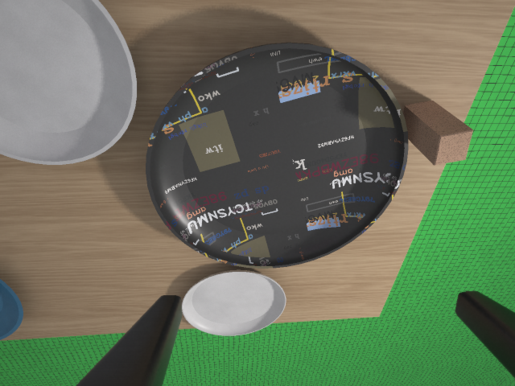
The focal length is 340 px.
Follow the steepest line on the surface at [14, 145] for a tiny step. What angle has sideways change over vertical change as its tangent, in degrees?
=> 49 degrees.
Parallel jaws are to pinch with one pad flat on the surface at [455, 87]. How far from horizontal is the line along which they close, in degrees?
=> 90 degrees.
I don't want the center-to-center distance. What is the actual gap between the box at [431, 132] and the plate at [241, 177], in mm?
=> 6mm.
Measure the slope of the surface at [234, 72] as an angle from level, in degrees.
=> 28 degrees.
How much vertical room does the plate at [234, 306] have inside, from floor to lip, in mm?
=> 10mm.
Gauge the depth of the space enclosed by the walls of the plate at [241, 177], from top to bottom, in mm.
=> 23mm.
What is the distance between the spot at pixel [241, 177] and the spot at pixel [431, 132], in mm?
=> 166mm.
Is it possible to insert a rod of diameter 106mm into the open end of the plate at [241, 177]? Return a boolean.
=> True
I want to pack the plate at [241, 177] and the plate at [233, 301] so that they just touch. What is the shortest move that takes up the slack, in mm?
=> 28mm.
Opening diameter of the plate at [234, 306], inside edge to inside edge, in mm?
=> 129mm.
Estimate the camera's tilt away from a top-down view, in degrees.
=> 37 degrees.
